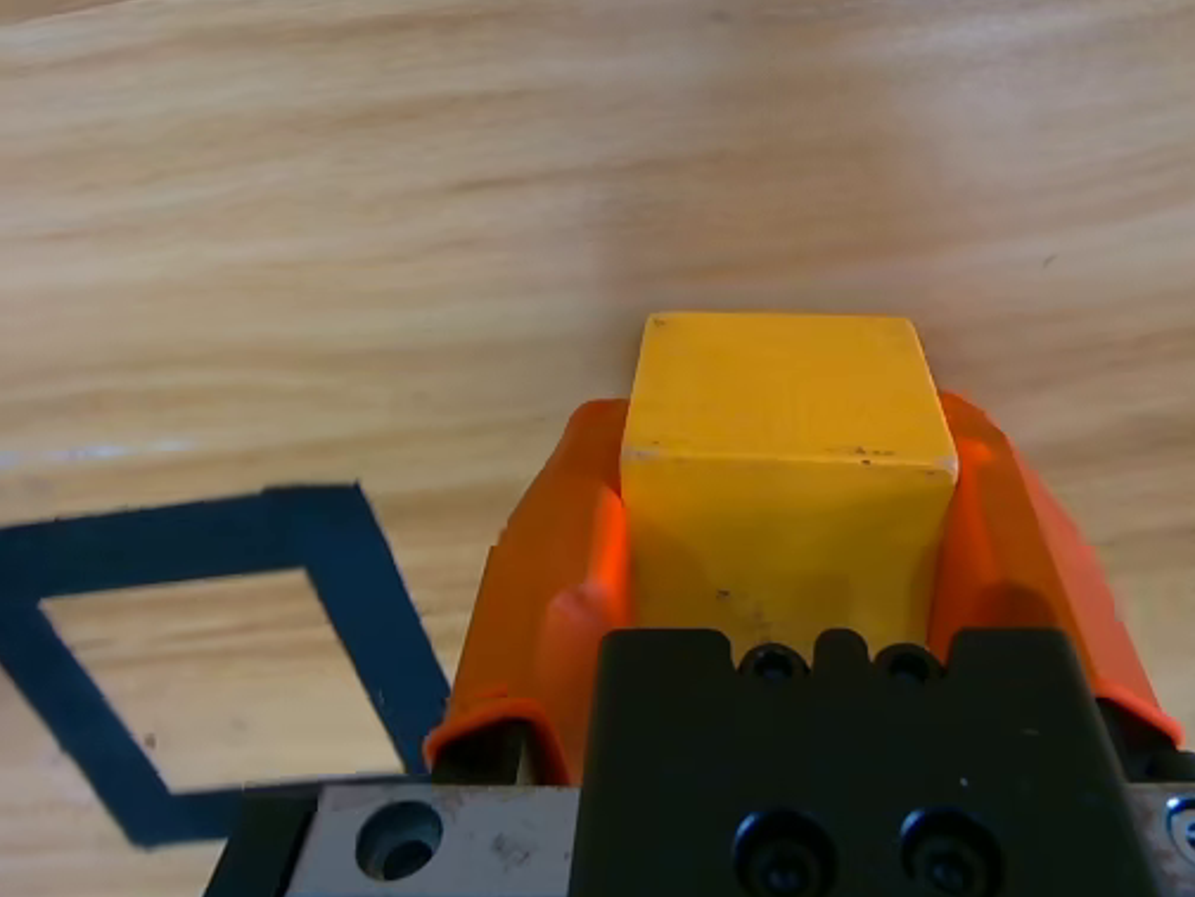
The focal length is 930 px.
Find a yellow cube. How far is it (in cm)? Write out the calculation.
Position in the image: (785, 454)
Opposite edges: (622, 486), (956, 486)
Size in pixels = 956 - 622 = 334 px
Actual size ≈ 4.1 cm
Depth = focal length · actual size / size in pixels = 930 · 4.1 / 334 = 11.4 cm
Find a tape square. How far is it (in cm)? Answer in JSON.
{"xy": [190, 656], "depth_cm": 20.2}
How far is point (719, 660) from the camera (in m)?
0.079
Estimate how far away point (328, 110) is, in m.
0.141
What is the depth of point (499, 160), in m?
0.144
